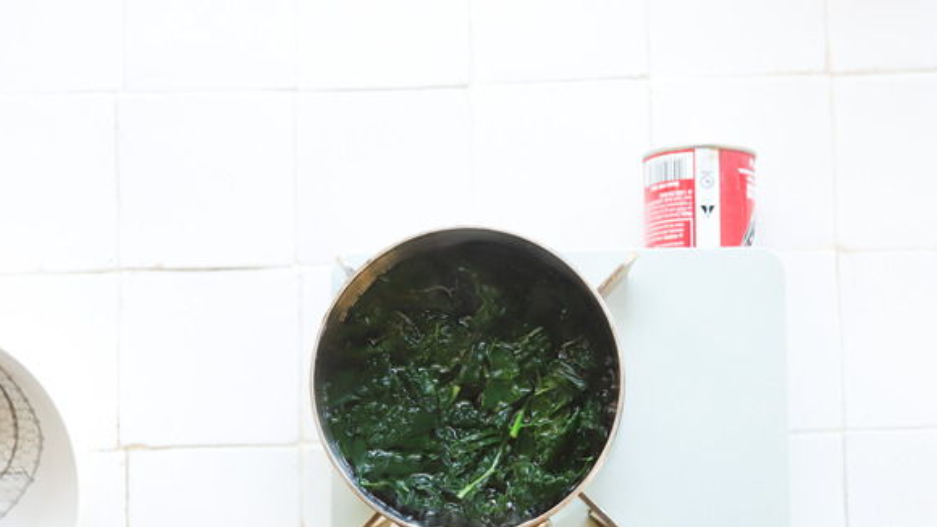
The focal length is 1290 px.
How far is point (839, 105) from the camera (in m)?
0.94
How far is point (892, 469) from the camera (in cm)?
92.9
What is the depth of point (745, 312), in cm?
84.4
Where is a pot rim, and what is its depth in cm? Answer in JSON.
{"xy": [380, 269], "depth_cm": 80.0}
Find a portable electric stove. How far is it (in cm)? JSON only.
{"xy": [664, 434], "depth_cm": 83.9}
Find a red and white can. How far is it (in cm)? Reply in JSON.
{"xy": [700, 198], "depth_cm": 85.3}
